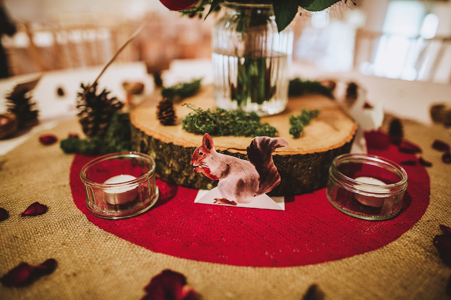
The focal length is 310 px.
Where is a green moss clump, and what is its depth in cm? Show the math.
Pixel: (226, 123)
Edge pixels: (183, 119), (275, 128)
Size in the image = √((275 - 183)² + (128 - 119)²) = 92 px
Real size ≈ 11.3 cm
Depth = focal length × real size / size in the image = 310 × 11.3 / 92 = 38.1 cm
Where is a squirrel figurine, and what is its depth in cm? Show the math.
Pixel: (239, 170)
Edge pixels: (194, 169), (277, 169)
Size in the image = 277 - 194 = 83 px
Real size ≈ 8.9 cm
Depth = focal length × real size / size in the image = 310 × 8.9 / 83 = 33.2 cm
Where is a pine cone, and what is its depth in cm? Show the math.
Pixel: (95, 110)
Edge pixels: (95, 83), (96, 135)
Size in the image = √((96 - 95)² + (135 - 83)²) = 52 px
Real size ≈ 7.8 cm
Depth = focal length × real size / size in the image = 310 × 7.8 / 52 = 46.5 cm
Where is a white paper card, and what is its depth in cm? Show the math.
Pixel: (255, 203)
Edge pixels: (196, 195), (284, 204)
Size in the image = √((284 - 196)² + (204 - 195)²) = 88 px
Real size ≈ 10.3 cm
Depth = focal length × real size / size in the image = 310 × 10.3 / 88 = 36.3 cm
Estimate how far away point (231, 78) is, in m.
0.418
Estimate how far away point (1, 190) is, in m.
0.387
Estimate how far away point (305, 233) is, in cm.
32.6
